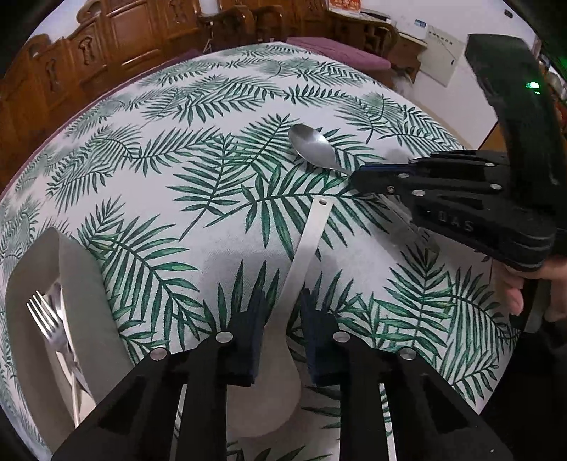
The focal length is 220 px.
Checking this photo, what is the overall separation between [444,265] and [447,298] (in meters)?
0.03

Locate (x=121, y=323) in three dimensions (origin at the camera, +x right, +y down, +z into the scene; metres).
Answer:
(-0.121, 0.061, 0.121)

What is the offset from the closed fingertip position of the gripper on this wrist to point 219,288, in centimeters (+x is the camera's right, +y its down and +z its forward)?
(-4.3, -0.3, 0.9)

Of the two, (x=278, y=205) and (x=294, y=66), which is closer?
(x=278, y=205)

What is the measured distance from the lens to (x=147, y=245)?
150 millimetres

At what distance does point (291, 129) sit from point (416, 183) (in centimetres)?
12.1

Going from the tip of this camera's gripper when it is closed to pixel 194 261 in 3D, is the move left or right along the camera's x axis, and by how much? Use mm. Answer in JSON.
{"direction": "left", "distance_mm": 64}

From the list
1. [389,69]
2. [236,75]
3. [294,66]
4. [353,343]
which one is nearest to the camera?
[353,343]

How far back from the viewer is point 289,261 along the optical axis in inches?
5.93

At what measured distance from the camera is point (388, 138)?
224mm

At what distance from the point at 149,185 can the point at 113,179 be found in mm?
62

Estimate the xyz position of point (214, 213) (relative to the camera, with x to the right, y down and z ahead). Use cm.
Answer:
(-5.4, -2.2, 16.6)

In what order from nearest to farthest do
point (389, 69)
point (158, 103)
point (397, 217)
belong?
point (397, 217), point (158, 103), point (389, 69)

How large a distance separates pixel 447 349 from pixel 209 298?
187 millimetres

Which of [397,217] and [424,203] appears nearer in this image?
[424,203]

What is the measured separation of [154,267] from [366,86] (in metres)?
0.42

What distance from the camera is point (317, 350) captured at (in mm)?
76

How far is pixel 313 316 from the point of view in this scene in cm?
9.6

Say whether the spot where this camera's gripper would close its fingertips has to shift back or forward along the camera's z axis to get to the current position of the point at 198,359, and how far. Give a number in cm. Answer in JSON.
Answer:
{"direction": "back", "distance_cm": 6.5}

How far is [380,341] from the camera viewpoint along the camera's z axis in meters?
0.13

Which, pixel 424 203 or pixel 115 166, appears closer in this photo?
pixel 424 203

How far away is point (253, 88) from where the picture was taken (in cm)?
26.6

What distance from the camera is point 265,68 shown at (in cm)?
31.0

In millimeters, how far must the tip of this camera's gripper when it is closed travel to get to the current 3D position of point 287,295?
8

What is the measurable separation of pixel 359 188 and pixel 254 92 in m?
0.22

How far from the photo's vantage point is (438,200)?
0.09 metres

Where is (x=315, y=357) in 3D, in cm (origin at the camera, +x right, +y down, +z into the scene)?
(1.2, 4.4, 7.3)
